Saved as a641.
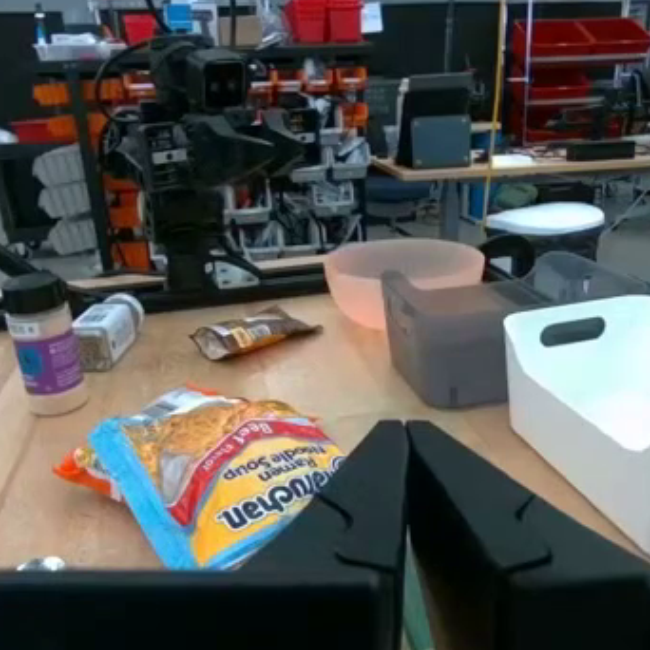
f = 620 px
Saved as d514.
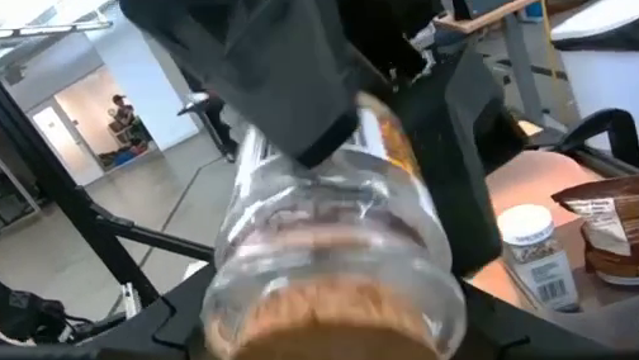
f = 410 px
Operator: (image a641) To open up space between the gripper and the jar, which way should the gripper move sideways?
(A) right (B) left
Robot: (A) right
